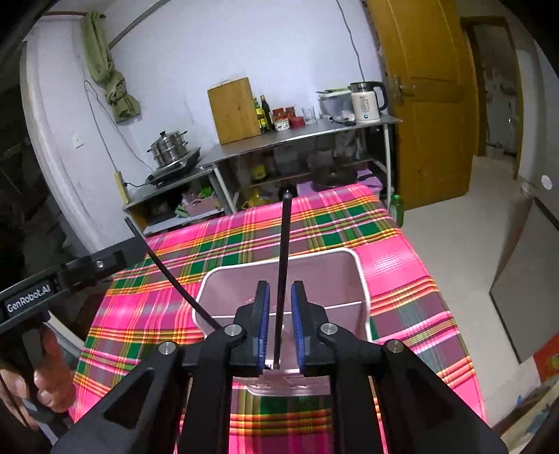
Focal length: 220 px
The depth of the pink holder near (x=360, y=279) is 0.16 m.
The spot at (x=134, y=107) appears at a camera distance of 1.18 m.
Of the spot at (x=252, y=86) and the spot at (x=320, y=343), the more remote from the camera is the spot at (x=252, y=86).
